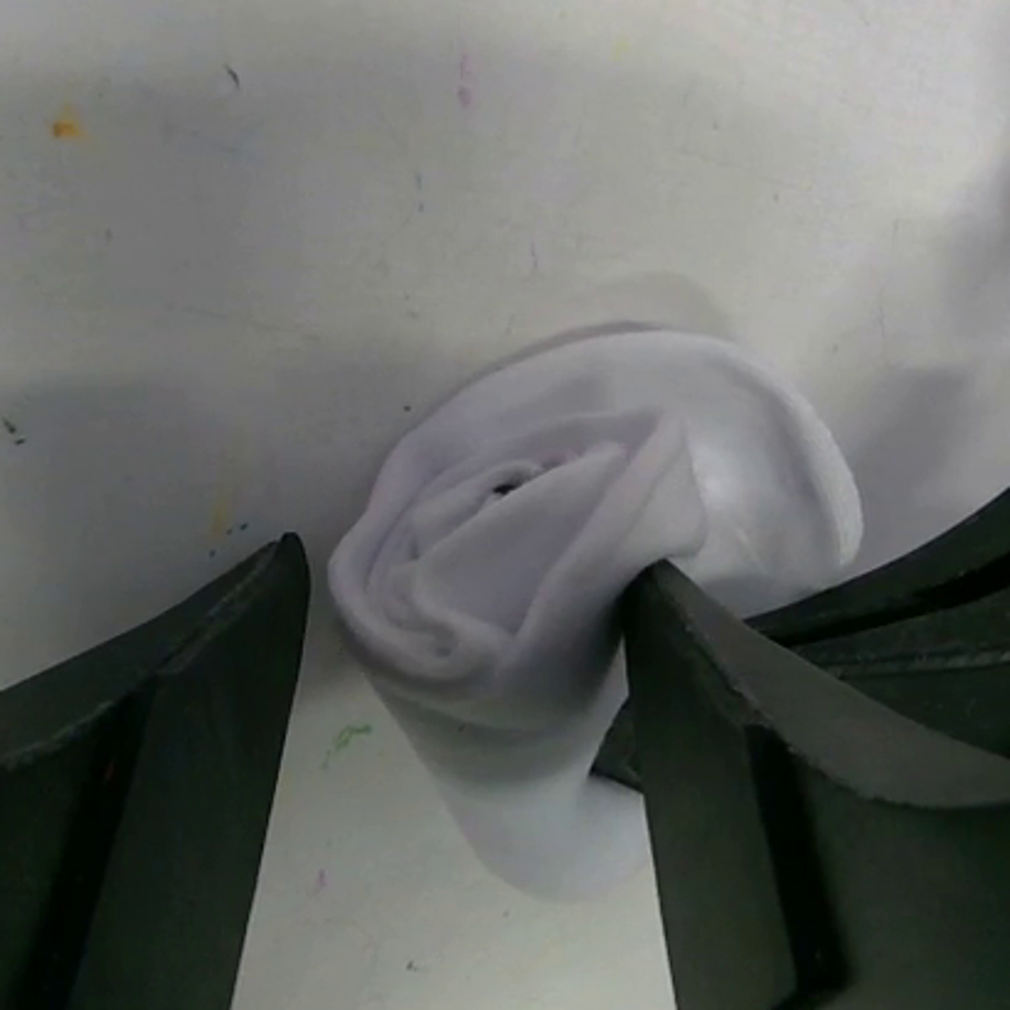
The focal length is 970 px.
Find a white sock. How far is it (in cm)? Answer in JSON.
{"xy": [604, 456], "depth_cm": 14.5}
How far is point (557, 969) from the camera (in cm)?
23.1
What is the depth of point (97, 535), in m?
0.13
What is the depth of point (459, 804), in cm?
17.2
